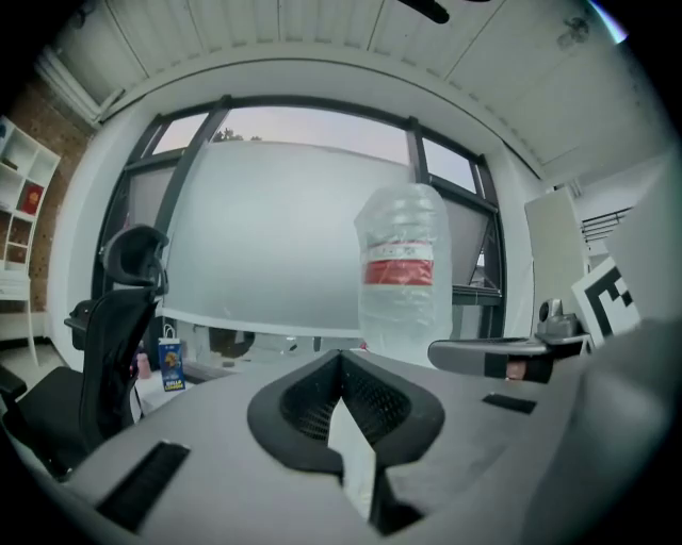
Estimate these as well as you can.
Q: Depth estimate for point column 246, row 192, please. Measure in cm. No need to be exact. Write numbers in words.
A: eighty-four centimetres
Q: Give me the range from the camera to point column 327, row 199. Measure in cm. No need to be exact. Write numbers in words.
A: ninety-one centimetres
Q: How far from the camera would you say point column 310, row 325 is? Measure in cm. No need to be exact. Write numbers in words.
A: eighty-seven centimetres
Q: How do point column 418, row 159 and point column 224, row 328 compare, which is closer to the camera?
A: point column 224, row 328
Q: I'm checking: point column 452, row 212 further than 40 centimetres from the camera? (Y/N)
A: Y
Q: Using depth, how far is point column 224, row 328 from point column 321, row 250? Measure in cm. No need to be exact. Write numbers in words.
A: seventy-three centimetres
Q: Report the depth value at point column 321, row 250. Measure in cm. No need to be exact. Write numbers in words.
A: eighty-nine centimetres
